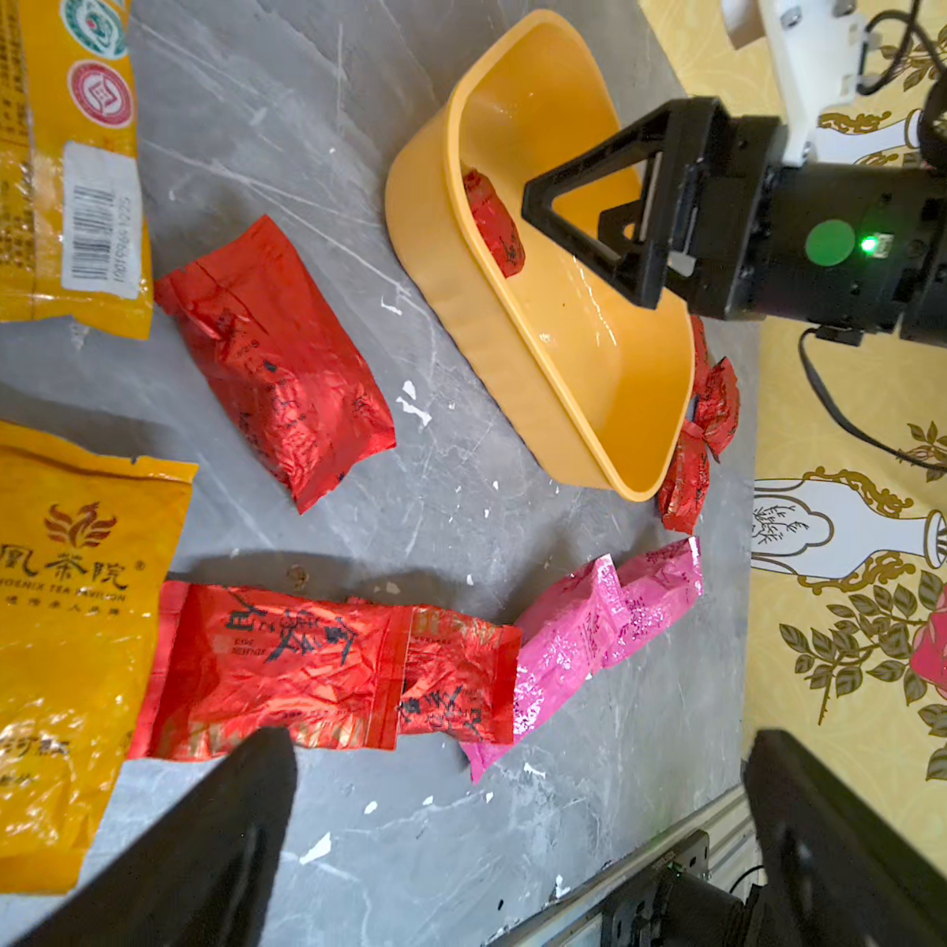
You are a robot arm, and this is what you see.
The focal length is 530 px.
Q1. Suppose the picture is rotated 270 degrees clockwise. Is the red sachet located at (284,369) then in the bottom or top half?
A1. bottom

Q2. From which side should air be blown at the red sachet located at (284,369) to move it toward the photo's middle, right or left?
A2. left

